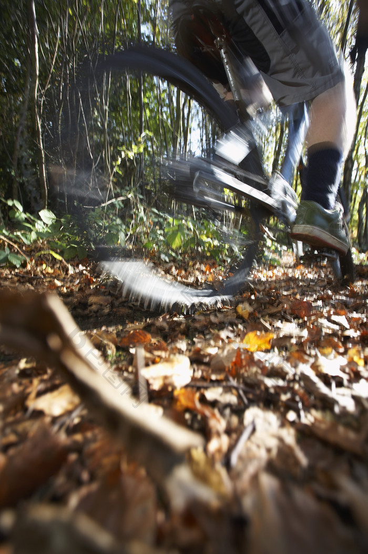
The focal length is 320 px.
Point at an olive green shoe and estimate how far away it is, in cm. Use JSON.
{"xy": [321, 227], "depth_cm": 87.9}
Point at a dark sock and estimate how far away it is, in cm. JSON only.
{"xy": [323, 177], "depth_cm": 88.5}
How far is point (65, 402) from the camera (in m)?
0.462
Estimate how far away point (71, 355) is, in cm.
36.7
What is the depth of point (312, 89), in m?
0.858
